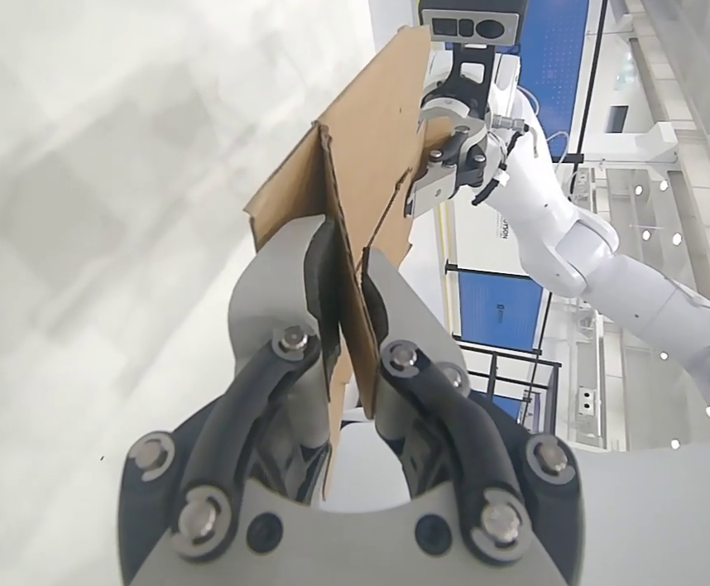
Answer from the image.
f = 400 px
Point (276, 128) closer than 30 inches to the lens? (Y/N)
Y
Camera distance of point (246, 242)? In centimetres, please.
About 35.2 centimetres.
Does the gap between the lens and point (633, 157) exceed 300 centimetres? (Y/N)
Y
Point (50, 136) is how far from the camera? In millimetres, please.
That's 186 millimetres.
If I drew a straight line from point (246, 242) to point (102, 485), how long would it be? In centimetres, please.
approx 20.4 centimetres
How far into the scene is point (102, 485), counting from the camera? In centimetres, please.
The depth is 25.5 centimetres.
